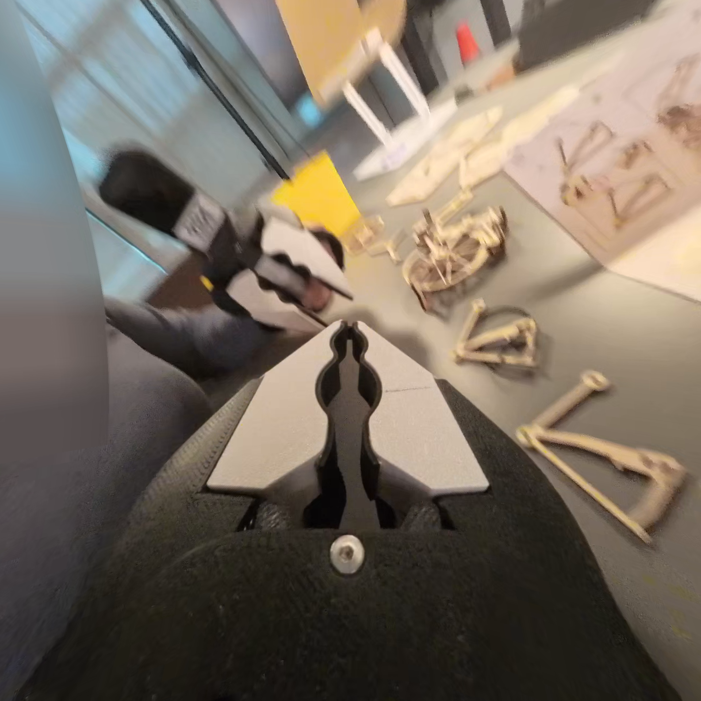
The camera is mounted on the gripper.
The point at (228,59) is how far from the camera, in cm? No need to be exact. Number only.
223
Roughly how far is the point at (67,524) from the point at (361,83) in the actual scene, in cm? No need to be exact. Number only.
327
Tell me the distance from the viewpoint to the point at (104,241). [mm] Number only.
2537
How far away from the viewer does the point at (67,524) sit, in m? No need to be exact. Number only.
0.17
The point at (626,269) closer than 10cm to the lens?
no
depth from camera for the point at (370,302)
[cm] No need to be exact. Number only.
30
